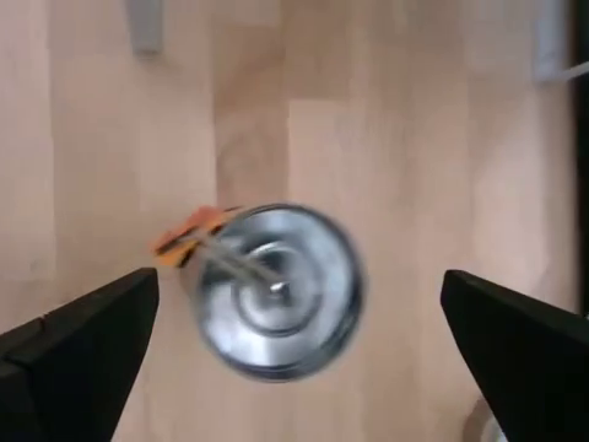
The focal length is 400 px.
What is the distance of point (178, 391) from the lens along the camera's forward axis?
9.34 inches

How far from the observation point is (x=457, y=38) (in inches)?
11.63

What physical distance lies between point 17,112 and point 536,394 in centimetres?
25.5

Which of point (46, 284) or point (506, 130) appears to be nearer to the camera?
point (46, 284)

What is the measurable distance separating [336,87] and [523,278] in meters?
0.204

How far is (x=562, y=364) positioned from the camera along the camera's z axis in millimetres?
72

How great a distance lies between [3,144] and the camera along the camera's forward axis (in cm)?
20.7

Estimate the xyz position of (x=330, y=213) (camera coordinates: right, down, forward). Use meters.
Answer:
(0.023, -0.005, 0.266)

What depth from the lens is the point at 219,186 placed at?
24.4 cm

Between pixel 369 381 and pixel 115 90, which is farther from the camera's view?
pixel 369 381

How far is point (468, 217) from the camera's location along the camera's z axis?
30.0cm

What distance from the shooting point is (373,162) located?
0.907 ft

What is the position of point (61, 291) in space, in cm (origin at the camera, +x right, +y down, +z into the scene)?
(-13.2, 4.0, 21.7)

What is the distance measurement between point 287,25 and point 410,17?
0.091 metres

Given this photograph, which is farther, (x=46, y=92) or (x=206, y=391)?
(x=206, y=391)

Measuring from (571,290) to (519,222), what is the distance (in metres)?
0.075

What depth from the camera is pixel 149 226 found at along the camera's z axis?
23.1 centimetres
